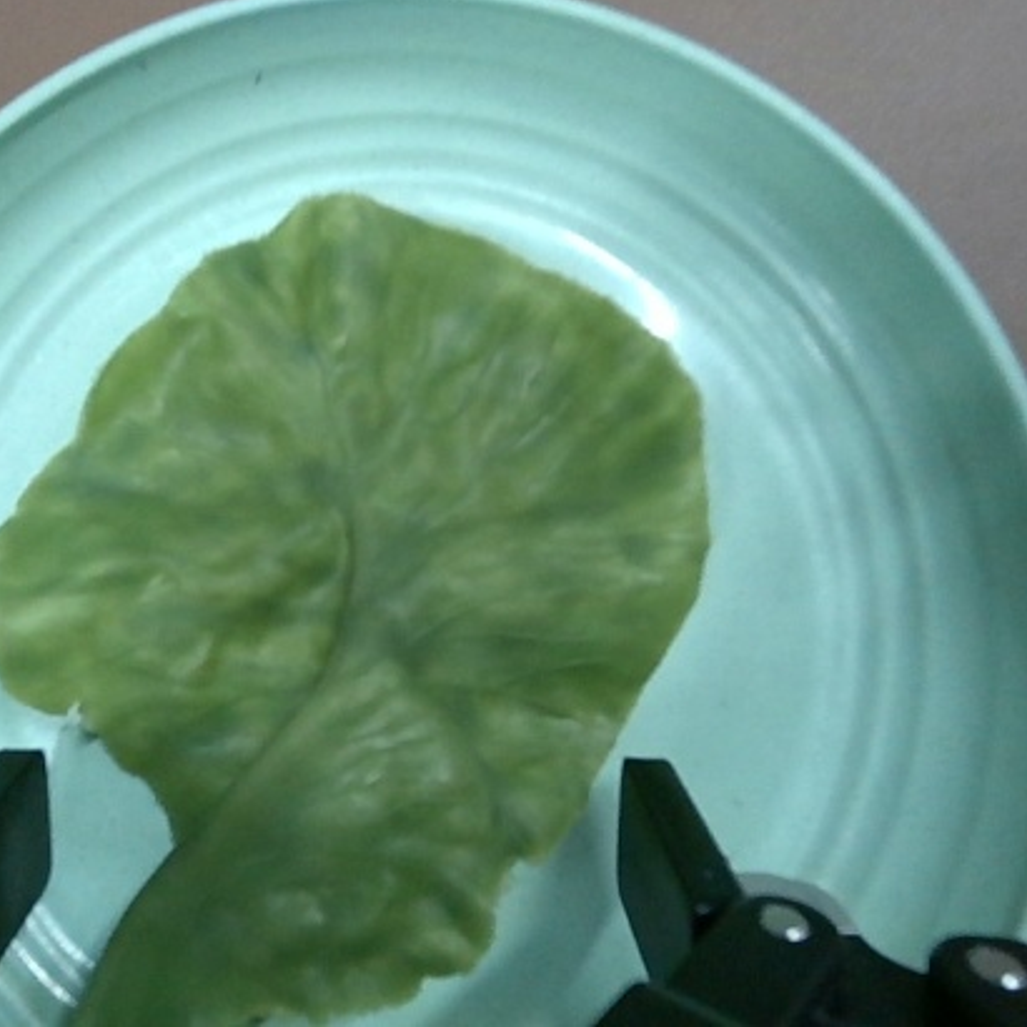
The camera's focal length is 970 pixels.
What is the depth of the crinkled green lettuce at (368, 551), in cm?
15.2
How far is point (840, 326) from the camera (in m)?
0.17
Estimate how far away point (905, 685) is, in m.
0.16
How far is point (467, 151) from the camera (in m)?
0.17
